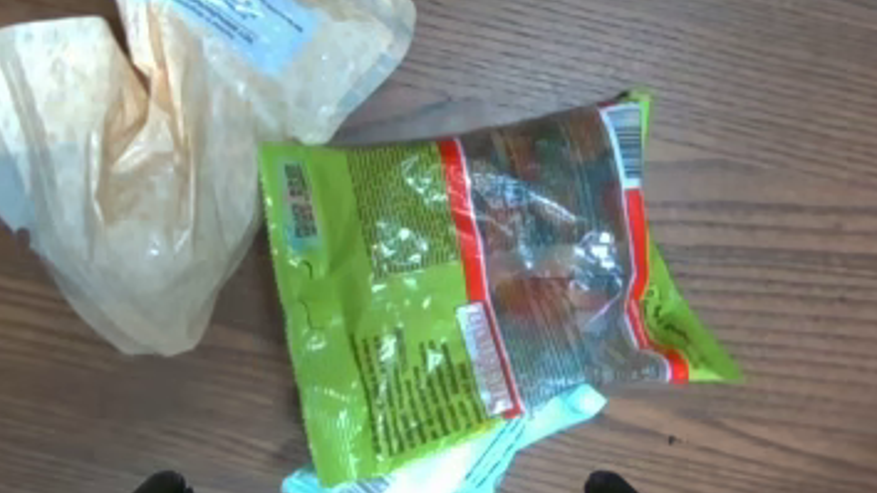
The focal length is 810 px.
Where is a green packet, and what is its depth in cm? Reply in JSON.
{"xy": [479, 291], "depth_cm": 33.8}
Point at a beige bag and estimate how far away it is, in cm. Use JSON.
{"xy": [268, 23], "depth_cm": 31.5}
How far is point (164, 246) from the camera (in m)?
0.32
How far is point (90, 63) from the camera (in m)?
0.29
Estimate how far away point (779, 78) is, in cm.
37.1
